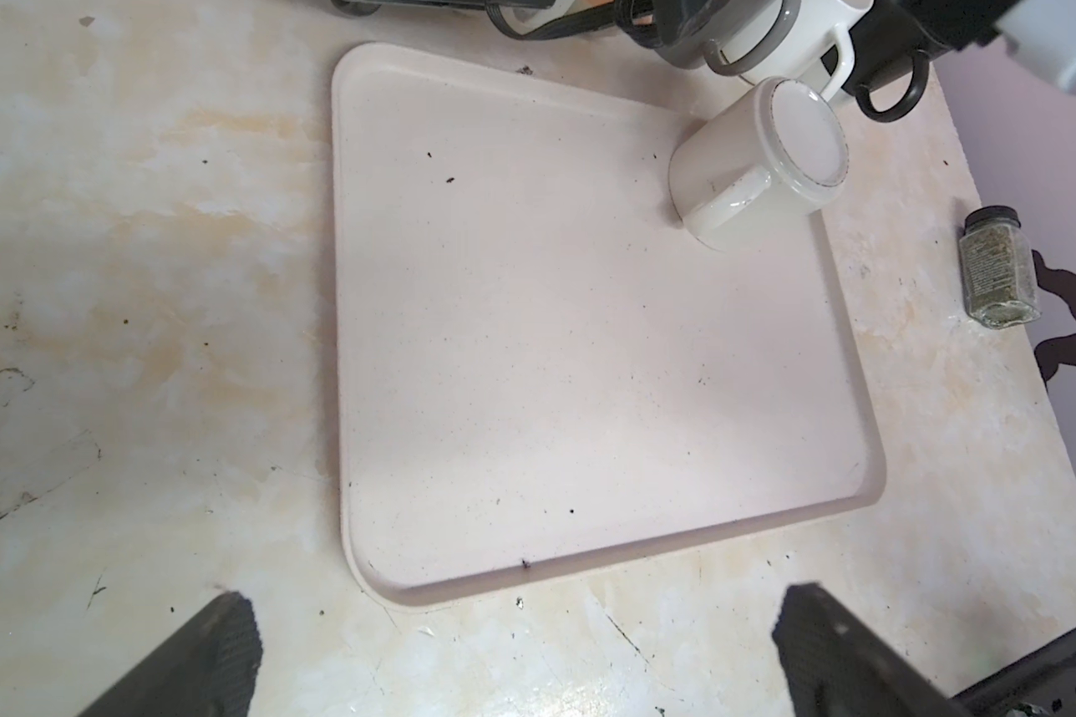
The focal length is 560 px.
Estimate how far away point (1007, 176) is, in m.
0.660
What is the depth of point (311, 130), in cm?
29.0
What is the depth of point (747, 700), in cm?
31.4
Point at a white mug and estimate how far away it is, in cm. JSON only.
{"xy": [759, 166], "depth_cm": 33.1}
